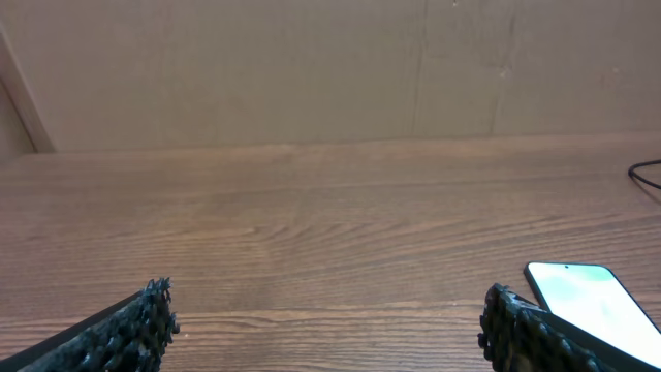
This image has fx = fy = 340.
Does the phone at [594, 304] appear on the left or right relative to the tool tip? right
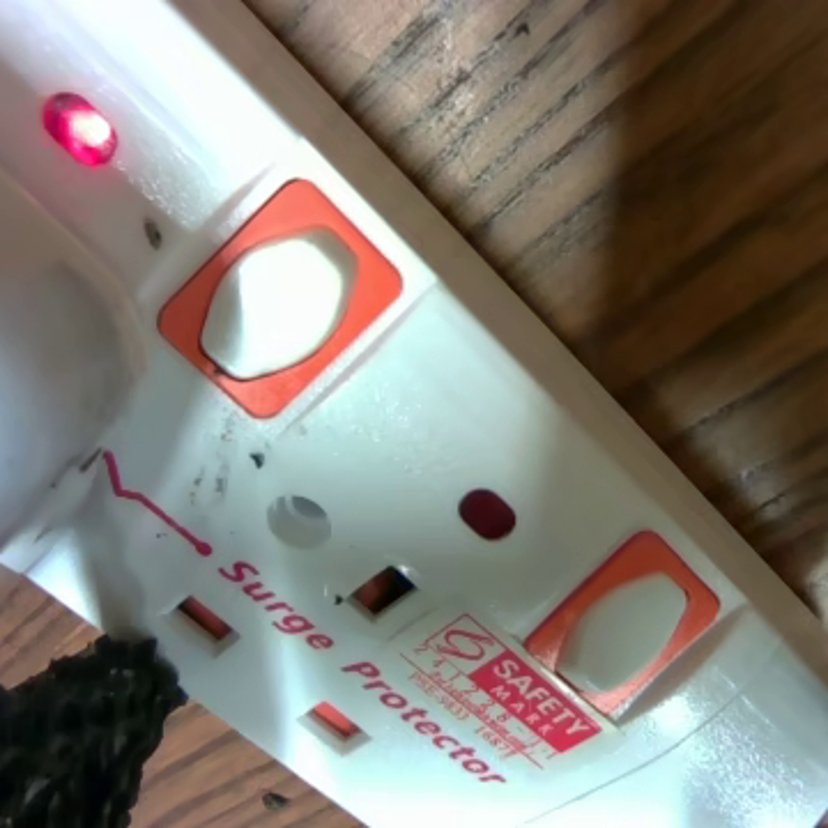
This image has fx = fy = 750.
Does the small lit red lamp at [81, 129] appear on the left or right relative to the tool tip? left
